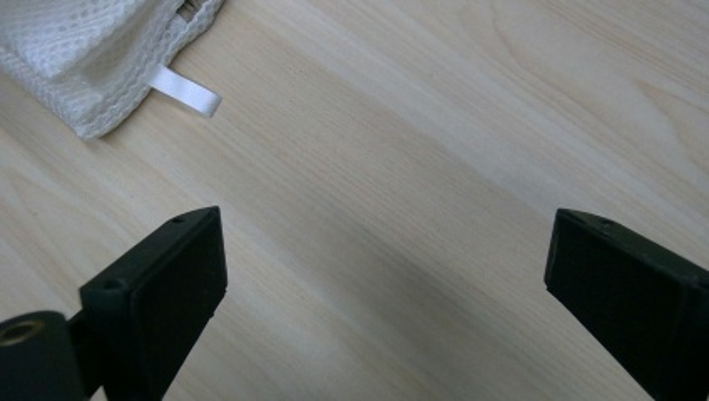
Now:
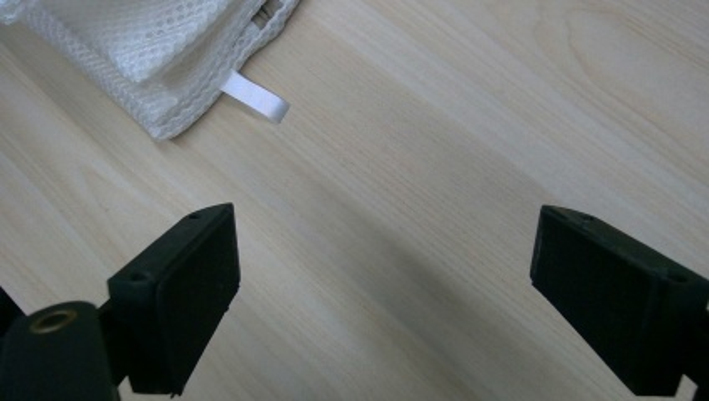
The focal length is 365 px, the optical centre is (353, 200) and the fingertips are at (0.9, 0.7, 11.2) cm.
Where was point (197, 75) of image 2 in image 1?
[122, 70]
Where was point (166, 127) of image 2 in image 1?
[92, 125]
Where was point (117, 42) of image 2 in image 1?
[27, 37]
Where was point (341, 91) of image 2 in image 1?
[273, 81]
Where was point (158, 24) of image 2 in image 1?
[71, 17]
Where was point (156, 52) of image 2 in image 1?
[68, 46]
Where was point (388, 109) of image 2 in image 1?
[320, 97]
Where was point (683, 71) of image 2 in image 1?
[601, 49]
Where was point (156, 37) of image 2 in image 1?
[69, 31]
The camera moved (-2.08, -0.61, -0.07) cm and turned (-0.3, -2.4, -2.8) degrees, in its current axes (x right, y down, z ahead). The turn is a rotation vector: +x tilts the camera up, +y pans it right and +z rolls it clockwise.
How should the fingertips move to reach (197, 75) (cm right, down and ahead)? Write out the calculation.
In image 1: (122, 70)
Lens distortion: small
Without the rotation = (122, 70) rotated by (0.3, 2.4, 2.8) degrees = (149, 61)
Disparity in x = 149 − 197 = -48 px
Pixels from centre = 149 − 353 = -204 px
Depth = (focal length × move right − pixels from centre × move ahead) ÷ disparity = (365 × (-2.08) − (-204) × (-0.07)) ÷ (-48) = (-759.2 − 14.28) ÷ (-48) = -773.48 ÷ (-48) = 16.1 cm
Right of the camera = (x − centre x) × depth ÷ focal length = (197 − 353) × 16.1 ÷ 365 = -6.9 cm
Down from the camera = (y − centre y) × depth ÷ focal length = (75 − 200) × 16.1 ÷ 365 = -5.5 cm
From the fingertips = (right, down, depth) − fingertips = (-6.9, -5.5, 16.1) − (0.9, 0.7, 11.2) = (-7.8, -6.2, 4.9) cm
Between the fingers? no
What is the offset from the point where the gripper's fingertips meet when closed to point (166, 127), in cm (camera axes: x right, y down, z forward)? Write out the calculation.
In image 1: (92, 125)
Lens distortion: small
Without the rotation = (92, 125) rotated by (0.3, 2.4, 2.8) degrees = (118, 113)
Disparity in x = 118 − 166 = -48 px
Pixels from centre = 118 − 353 = -235 px
Depth = (focal length × move right − pixels from centre × move ahead) ÷ disparity = (365 × (-2.08) − (-235) × (-0.07)) ÷ (-48) = (-759.2 − 16.45) ÷ (-48) = -775.65 ÷ (-48) = 16.2 cm
Right of the camera = (x − centre x) × depth ÷ focal length = (166 − 353) × 16.2 ÷ 365 = -8.3 cm
Down from the camera = (y − centre y) × depth ÷ focal length = (127 − 200) × 16.2 ÷ 365 = -3.2 cm
From the fingertips = (right, down, depth) − fingertips = (-8.3, -3.2, 16.2) − (0.9, 0.7, 11.2) = (-9.2, -3.9, 5.0) cm
Between the fingers? no
